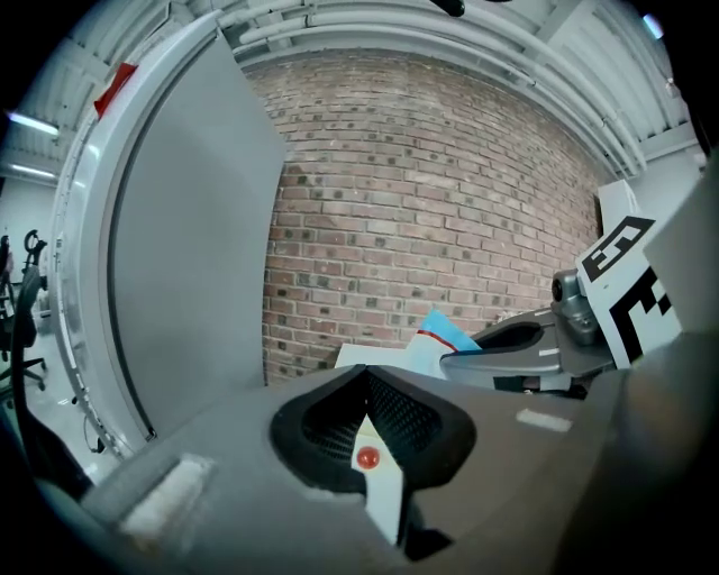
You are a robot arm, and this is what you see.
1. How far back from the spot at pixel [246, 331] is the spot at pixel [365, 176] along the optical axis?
Roughly 4.5 inches.
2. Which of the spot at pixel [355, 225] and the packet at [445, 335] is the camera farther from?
The spot at pixel [355, 225].
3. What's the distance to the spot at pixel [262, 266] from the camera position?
Roughly 21.6 inches.
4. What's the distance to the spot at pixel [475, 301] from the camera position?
Roughly 24.7 inches.
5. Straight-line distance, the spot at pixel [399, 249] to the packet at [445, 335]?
Roughly 20.0 inches.
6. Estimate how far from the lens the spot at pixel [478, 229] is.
Roughly 23.8 inches.
